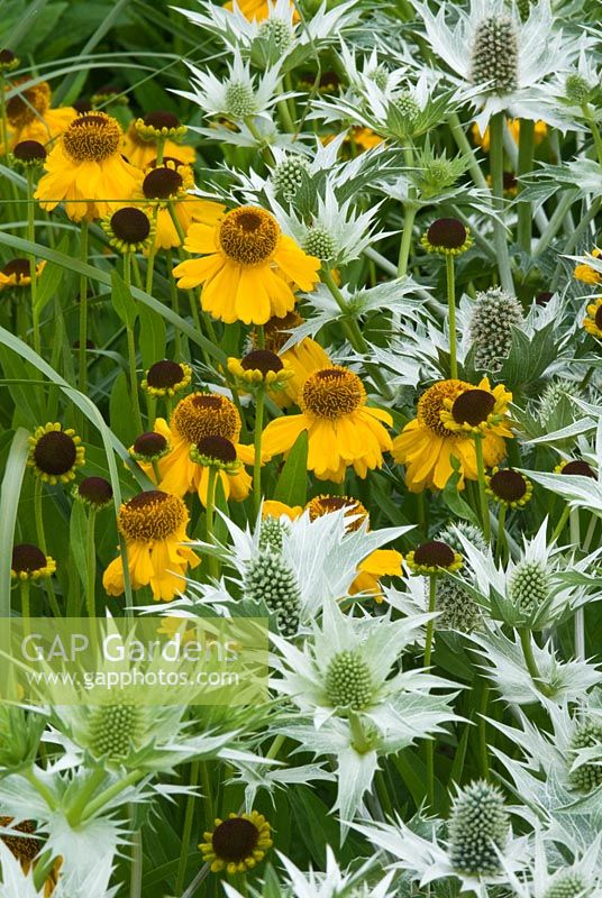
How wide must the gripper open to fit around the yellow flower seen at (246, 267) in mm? 66 millimeters
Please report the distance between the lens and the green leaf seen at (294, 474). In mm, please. 900 millimeters
